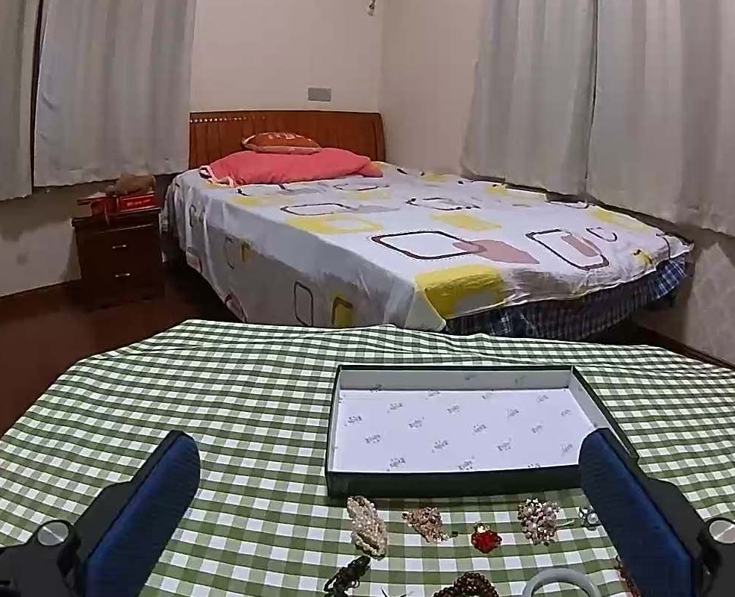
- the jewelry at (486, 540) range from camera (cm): 35.4
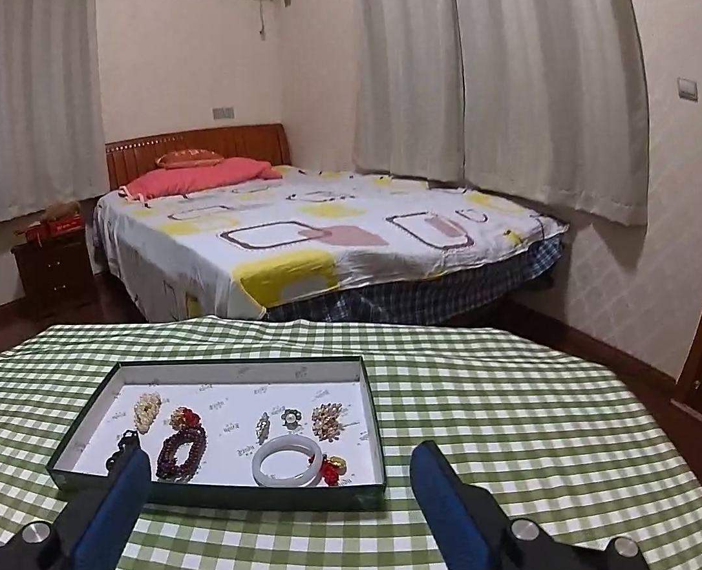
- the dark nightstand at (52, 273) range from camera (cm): 179.0
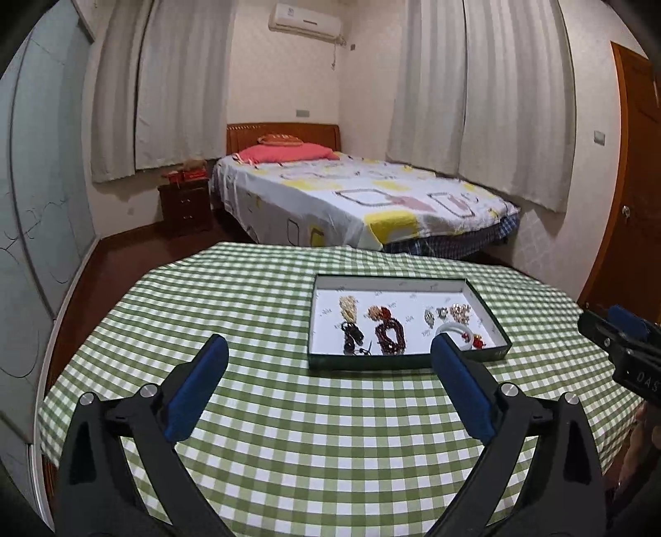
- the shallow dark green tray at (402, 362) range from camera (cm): 32.8
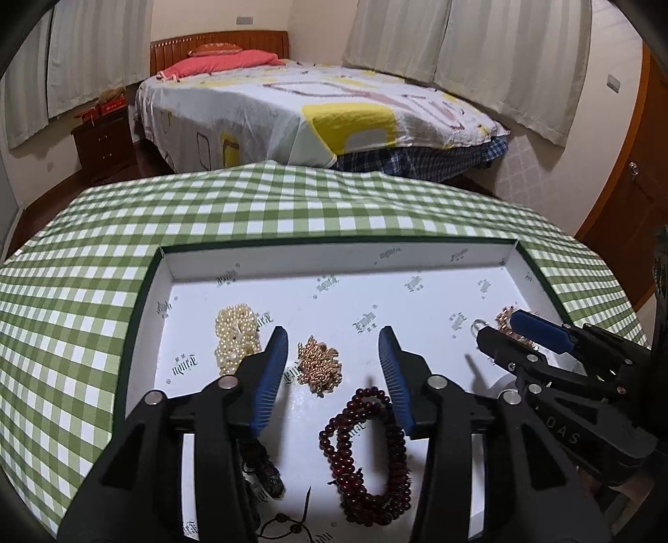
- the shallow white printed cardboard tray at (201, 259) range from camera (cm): 17.0
